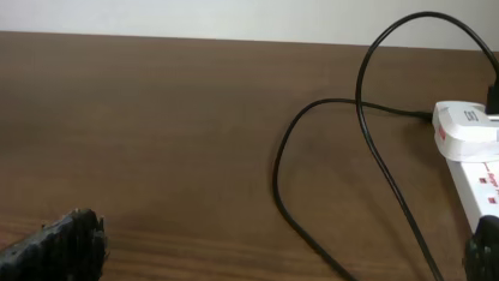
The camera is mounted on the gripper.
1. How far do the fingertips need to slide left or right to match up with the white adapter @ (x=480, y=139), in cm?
16.1 right
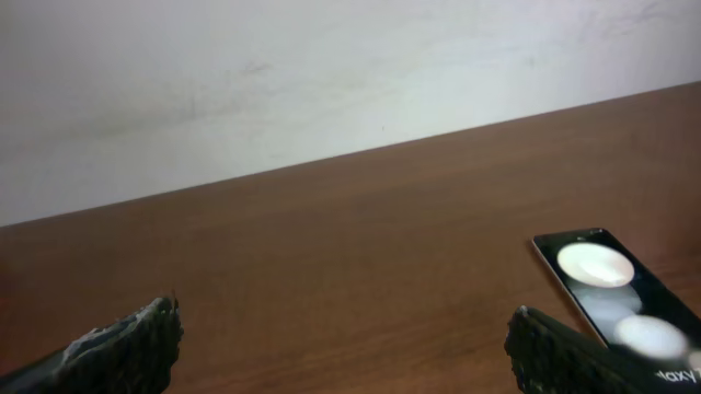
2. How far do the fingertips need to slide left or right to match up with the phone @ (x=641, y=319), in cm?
21.5 right
